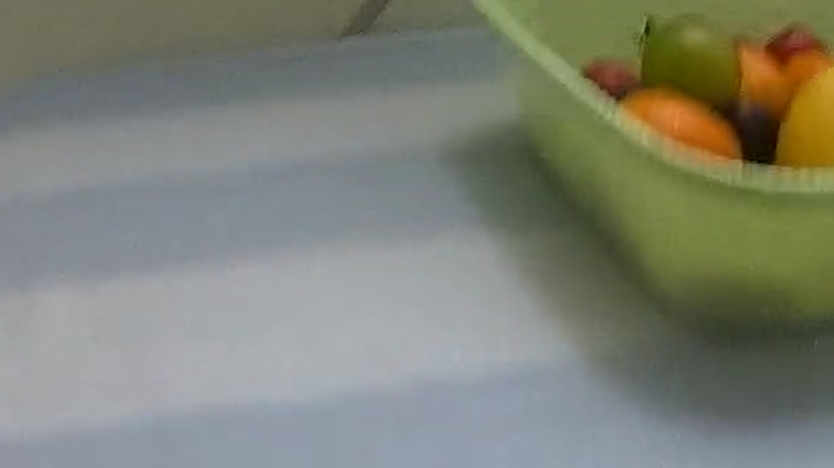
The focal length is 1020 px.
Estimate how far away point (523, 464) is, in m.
0.212
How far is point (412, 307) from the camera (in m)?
0.259
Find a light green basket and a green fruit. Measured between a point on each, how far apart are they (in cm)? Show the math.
Light green basket: at (727, 240), depth ≈ 22.2 cm
Green fruit: at (689, 57), depth ≈ 27.9 cm
Difference in the image plane ≈ 5.6 cm
Depth difference = 27.9 − 22.2 = 5.7 cm
Straight-line distance = √(difference in the image plane² + depth difference²) = √(5.6² + 5.7²) = 8.0 cm
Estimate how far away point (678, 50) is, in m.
0.280
